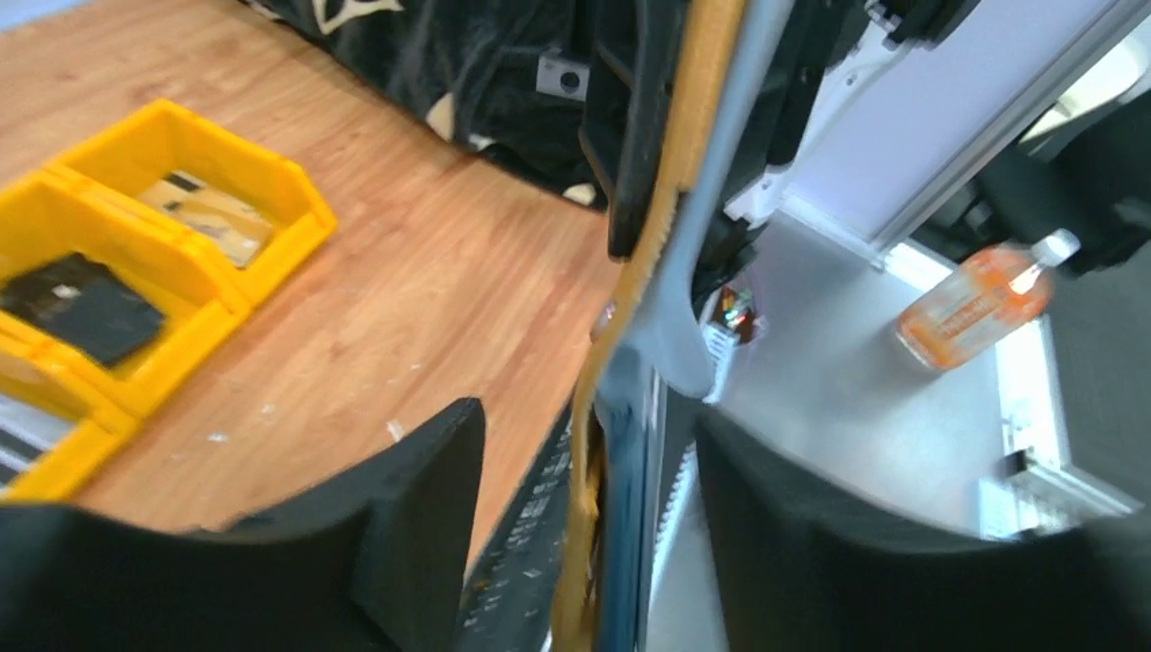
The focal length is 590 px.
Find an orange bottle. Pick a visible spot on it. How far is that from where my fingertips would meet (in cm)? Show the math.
Where the fingertips would meet: at (583, 405), depth ~ 14.9 cm
Orange bottle: at (992, 295), depth ~ 66.7 cm
Ahead = object depth - fingertip depth = 66.7 - 14.9 = 51.8 cm
Right of the fingertips ~ 46.9 cm
Down from the fingertips ~ -6.1 cm
Distance = sqrt(ahead**2 + right**2 + down**2) = sqrt(51.8**2 + 46.9**2 + (-6.1)**2) = 70.1 cm
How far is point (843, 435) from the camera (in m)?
0.662
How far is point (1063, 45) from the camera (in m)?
0.633
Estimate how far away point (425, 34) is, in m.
0.631
